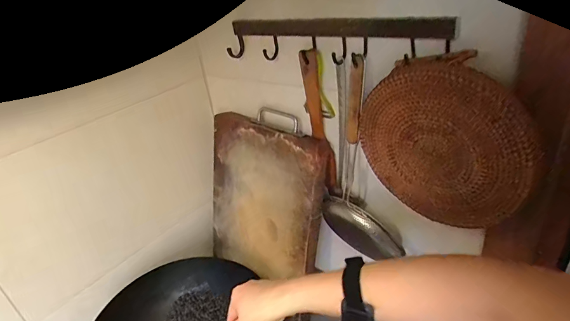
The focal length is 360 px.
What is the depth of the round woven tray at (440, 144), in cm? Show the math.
Opposite edges: (360, 144), (541, 144)
Physical span ≈ 23.7 cm
Apparent span = 541 - 360 = 181 px
Depth = focal length · physical span / apparent span = 360 · 23.7 / 181 = 47.1 cm
